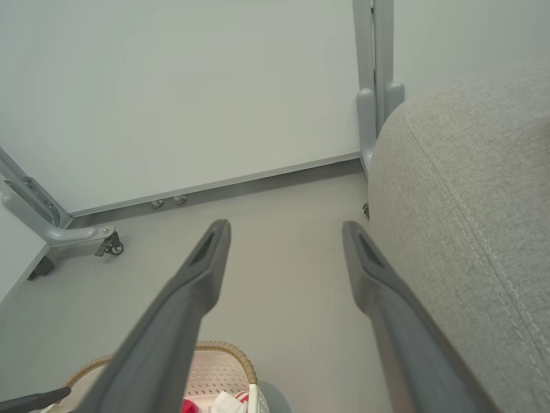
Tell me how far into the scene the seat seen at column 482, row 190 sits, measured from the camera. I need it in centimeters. 20.6
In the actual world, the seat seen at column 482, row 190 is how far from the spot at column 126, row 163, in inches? 31.9
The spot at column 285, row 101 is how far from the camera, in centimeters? 65.6
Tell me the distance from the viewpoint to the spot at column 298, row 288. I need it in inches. 22.6
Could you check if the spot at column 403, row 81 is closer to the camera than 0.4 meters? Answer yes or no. No.
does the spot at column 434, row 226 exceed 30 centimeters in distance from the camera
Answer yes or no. No.
